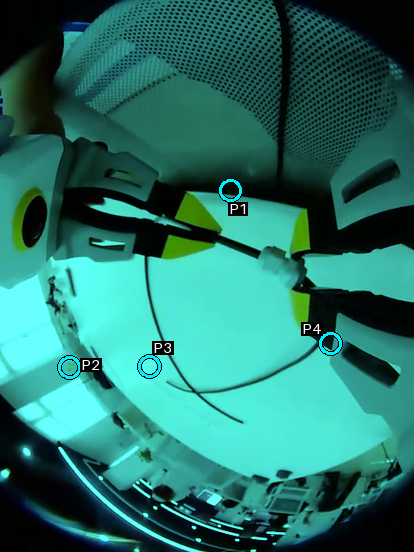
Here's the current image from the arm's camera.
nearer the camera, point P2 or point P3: Point P3
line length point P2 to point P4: 315.5 cm
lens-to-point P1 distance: 21.6 cm
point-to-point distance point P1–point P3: 52.5 cm
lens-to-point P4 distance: 6.3 cm
